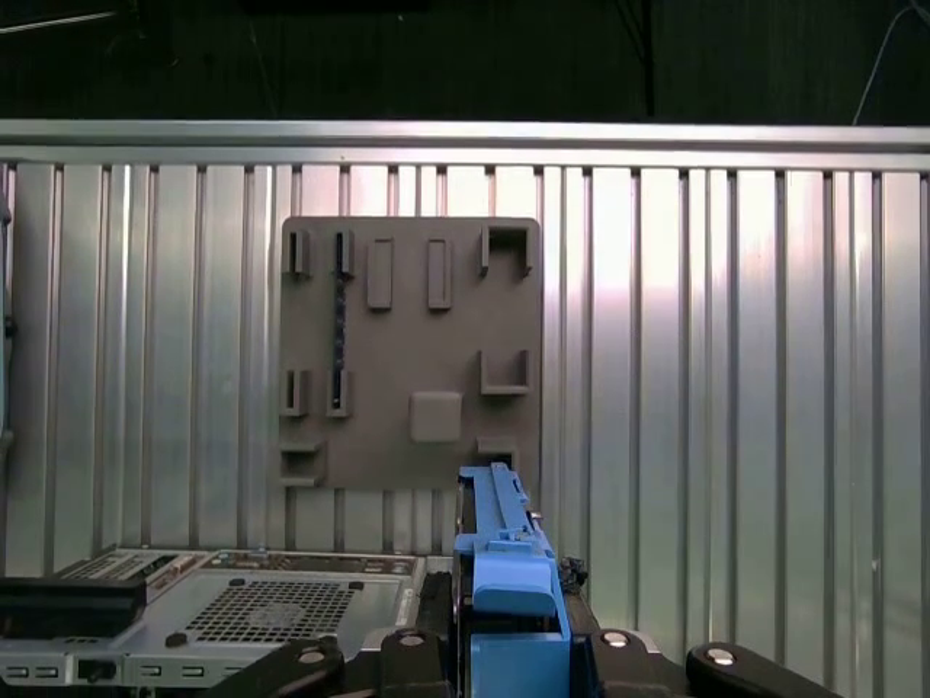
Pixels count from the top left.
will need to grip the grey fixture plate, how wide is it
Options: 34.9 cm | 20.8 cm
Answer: 20.8 cm
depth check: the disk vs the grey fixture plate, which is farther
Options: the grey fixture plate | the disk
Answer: the grey fixture plate
